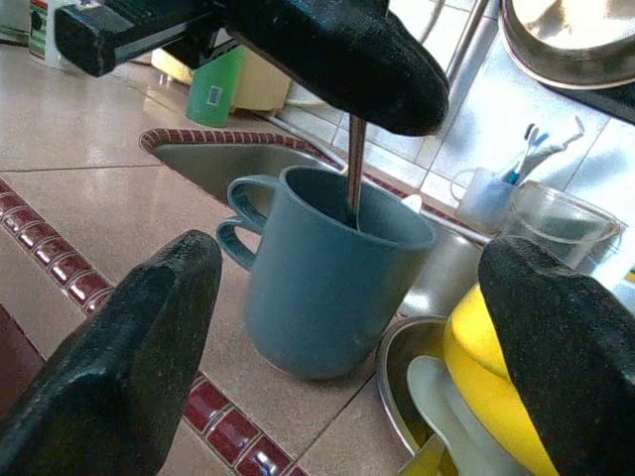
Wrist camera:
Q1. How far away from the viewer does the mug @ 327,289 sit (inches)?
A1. 7.4 inches

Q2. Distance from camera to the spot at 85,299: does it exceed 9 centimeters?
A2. Yes

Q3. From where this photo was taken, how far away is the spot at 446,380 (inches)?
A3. 8.0 inches

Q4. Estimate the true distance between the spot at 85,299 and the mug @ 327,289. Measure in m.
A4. 0.138 meters

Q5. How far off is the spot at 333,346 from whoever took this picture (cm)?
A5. 20.5 centimeters

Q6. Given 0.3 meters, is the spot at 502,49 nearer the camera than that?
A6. No

